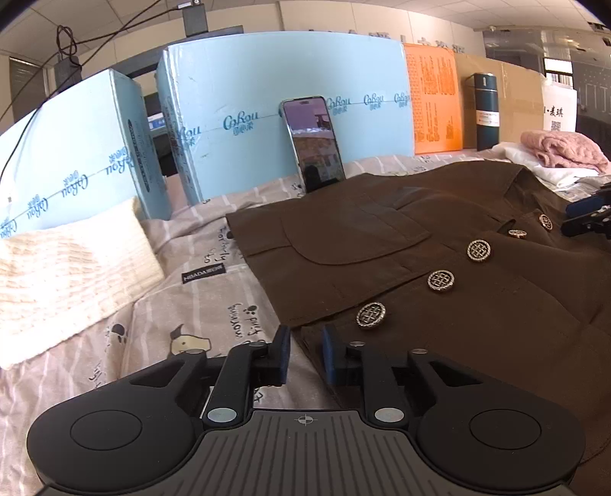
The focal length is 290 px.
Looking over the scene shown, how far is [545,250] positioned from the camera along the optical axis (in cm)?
17.9

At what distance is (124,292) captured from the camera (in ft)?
0.763

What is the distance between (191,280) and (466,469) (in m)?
0.259

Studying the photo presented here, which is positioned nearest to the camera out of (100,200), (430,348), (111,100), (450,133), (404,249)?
(430,348)

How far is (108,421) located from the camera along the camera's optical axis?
4.8cm

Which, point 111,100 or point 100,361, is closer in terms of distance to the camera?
point 100,361

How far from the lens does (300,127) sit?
1.267 ft

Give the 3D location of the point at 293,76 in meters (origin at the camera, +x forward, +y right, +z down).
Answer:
(0.366, -0.021, -0.281)

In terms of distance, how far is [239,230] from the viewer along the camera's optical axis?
295 mm

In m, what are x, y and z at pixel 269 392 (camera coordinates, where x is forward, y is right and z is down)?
(0.145, -0.021, 0.072)

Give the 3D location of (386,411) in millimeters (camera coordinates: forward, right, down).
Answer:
(61, 19, 36)

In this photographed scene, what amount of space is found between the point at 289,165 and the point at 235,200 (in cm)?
10.4

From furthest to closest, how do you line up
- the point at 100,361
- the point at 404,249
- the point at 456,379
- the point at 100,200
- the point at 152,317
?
the point at 100,200
the point at 404,249
the point at 152,317
the point at 100,361
the point at 456,379

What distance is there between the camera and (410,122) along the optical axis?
0.527 meters

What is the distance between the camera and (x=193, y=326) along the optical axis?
0.666 ft

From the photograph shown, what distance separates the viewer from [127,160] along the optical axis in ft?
1.019

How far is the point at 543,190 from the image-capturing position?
0.313 metres

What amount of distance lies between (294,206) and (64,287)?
283 millimetres

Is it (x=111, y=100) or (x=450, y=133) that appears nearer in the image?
(x=111, y=100)

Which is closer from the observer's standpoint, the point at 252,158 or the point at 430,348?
the point at 430,348

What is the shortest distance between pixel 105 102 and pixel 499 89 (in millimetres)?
925

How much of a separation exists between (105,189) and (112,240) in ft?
0.312

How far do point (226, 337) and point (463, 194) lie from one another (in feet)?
1.057
